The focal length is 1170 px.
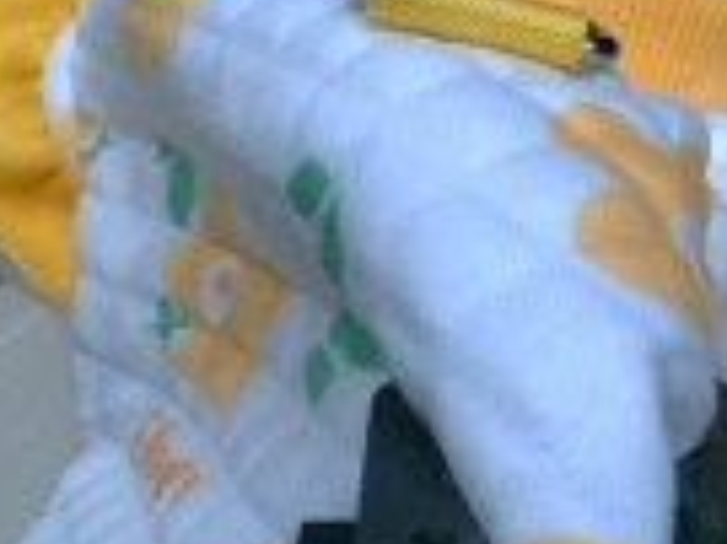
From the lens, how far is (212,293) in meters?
0.158

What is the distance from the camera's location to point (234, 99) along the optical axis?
0.128m

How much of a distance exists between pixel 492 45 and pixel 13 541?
267 mm

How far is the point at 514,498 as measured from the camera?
0.083 meters

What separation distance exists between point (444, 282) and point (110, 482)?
0.086m

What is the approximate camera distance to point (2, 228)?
194 millimetres

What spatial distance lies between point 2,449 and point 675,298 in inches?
11.89

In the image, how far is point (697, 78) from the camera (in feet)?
0.583

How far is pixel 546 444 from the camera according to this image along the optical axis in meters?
0.084

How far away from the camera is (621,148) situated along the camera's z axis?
11.7 centimetres

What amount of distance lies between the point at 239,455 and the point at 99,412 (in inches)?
1.38

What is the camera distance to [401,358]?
0.308 ft

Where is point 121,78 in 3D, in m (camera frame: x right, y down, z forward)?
(-0.034, -0.027, 0.170)

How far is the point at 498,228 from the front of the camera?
0.094 meters

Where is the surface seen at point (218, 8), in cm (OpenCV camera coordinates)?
(-1.6, -2.9, 13.6)

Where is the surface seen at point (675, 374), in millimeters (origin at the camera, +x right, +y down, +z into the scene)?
(24, 8, 89)
